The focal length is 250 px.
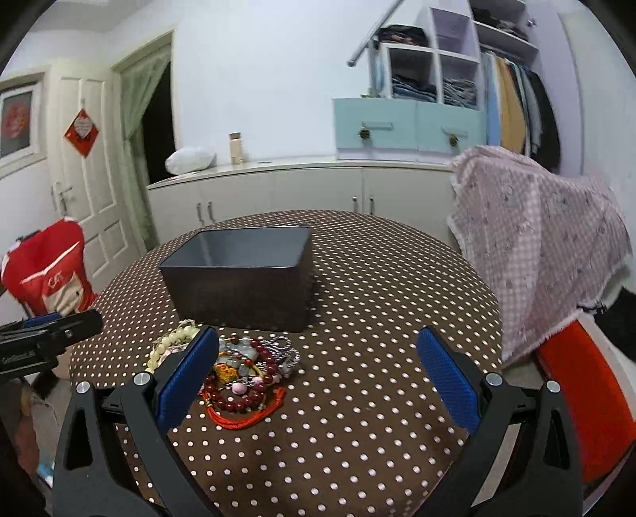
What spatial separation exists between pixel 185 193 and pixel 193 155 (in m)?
0.366

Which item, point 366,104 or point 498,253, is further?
point 366,104

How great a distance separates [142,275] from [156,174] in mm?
2343

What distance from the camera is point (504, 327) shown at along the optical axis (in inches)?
22.55

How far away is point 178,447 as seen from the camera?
11.0cm

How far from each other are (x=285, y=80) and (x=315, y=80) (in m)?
0.179

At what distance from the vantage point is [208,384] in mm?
157

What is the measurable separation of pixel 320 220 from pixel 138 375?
0.443 metres

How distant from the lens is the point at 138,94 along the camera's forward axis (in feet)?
4.437

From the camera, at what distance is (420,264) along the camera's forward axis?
0.310 m

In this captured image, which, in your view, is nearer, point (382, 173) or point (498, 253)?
point (498, 253)

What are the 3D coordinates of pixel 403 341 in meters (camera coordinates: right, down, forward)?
(0.075, 0.072, 0.197)

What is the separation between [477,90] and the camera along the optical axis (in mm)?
796

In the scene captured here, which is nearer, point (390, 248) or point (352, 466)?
point (352, 466)

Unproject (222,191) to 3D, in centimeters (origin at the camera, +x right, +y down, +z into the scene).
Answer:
(-44.6, -31.9, 106.4)

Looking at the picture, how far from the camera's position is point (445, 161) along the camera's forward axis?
0.960 meters

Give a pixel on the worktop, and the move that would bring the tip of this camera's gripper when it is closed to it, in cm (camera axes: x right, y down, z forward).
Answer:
(378, 318), offset (5.7, 2.0, 9.7)

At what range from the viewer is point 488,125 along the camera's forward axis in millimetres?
809
